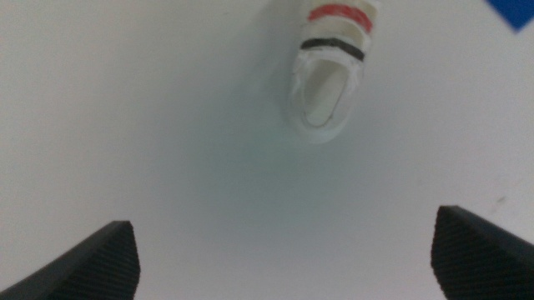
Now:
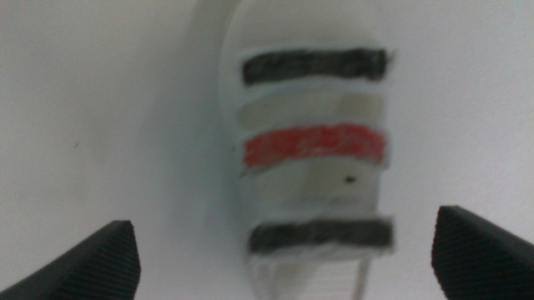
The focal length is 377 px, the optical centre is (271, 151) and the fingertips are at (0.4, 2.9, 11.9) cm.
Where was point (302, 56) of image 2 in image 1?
out of view
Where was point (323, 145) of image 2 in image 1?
[344, 13]
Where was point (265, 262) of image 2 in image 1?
[305, 57]
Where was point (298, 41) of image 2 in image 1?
out of view
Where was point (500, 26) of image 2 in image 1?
out of view
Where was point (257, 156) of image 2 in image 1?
[314, 15]
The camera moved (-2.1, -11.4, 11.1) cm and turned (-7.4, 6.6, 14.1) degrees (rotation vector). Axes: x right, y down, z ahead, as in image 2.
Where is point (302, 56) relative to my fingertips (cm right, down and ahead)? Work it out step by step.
Match in image 1: out of view, so can't triangulate
Depth: about 10.7 cm
Right of the camera = (x - centre x) * depth / focal length = (302 - 271) * 10.7 / 377 = 0.9 cm
Down from the camera = (y - centre y) * depth / focal length = (56 - 151) * 10.7 / 377 = -2.7 cm
Offset = (right, down, depth) - fingertips = (0.9, -2.7, 10.7) - (0.4, 2.9, 11.9) = (0.5, -5.6, -1.2) cm
If I closed now, would that point be between the fingertips? no
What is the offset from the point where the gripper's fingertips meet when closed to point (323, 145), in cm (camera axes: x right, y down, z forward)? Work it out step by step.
Match in image 1: (344, 13)
Lens distortion: small
With the camera's turn undone = (344, 13) rotated by (7.4, -6.6, -14.1) degrees = (260, -52)
Disparity in y = -52 - 145 = -197 px
Pixels from centre = -52 - 151 = -203 px
Depth = (focal length * move down - pixels from centre * move ahead) / disparity = (377 * (-11.4) - (-203) * 11.1) / (-197) = (-4297.8 - (-2253.3)) / (-197) = -2044.5 / (-197) = 10.4 cm
Right of the camera = (x - centre x) * depth / focal length = (323 - 271) * 10.4 / 377 = 1.4 cm
Down from the camera = (y - centre y) * depth / focal length = (145 - 151) * 10.4 / 377 = -0.2 cm
Offset = (right, down, depth) - fingertips = (1.4, -0.2, 10.4) - (0.4, 2.9, 11.9) = (1.0, -3.1, -1.5) cm
If I closed now, would that point be between the fingertips? no
